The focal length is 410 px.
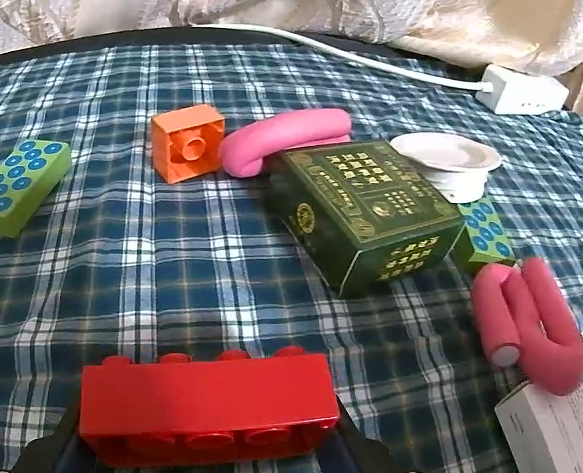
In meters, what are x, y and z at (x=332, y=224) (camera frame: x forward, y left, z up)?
(0.156, -0.016, 0.005)

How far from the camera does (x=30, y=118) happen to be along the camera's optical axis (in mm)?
226

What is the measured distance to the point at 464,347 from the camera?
0.163m

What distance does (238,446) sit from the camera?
0.311ft

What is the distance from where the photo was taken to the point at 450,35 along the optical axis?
38.9 cm

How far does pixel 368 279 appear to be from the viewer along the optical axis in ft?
0.538

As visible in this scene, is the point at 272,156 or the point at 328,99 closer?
the point at 272,156

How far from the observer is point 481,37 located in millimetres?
378

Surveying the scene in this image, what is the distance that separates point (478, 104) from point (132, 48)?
33.6 centimetres

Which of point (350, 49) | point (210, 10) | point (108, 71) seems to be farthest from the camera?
point (350, 49)

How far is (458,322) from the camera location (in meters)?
0.172

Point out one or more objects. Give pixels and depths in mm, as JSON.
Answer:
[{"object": "green tea box", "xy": [364, 215], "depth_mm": 159}, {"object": "orange brick", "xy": [188, 145], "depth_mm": 190}, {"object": "long red brick", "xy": [208, 408], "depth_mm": 88}]

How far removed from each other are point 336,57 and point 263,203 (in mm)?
243

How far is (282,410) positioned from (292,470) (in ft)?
0.129

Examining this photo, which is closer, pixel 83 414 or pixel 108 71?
pixel 83 414

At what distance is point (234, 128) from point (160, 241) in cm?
10.3

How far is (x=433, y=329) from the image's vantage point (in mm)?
166

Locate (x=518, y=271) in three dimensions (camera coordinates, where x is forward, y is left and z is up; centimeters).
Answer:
(16.6, -10.4, -1.2)
